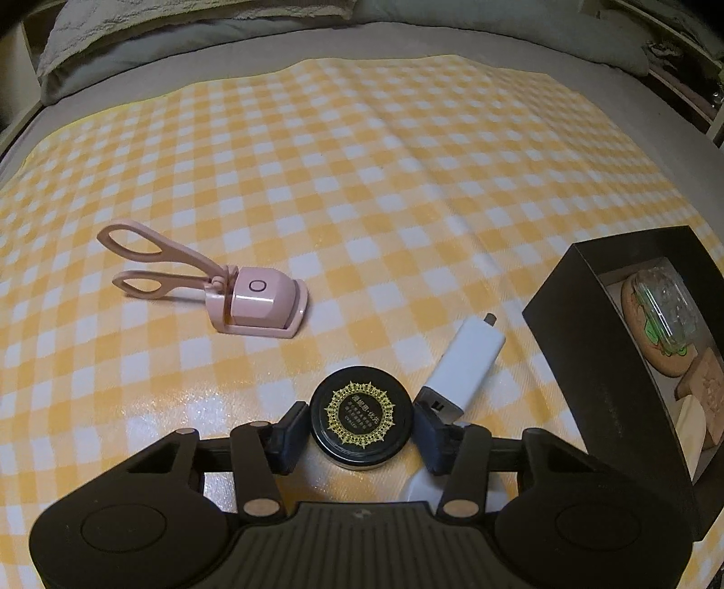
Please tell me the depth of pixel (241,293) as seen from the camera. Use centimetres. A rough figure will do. Maybe 18 centimetres.
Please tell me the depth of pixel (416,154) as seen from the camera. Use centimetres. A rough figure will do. Maybe 28 centimetres.
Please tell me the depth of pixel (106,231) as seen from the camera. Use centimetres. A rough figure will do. Maybe 13 centimetres.
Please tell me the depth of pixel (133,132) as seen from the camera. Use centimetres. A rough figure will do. Maybe 28 centimetres.
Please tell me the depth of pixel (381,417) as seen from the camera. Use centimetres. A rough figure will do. Maybe 14 centimetres.
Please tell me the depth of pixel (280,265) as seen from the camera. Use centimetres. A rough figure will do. Maybe 21 centimetres.
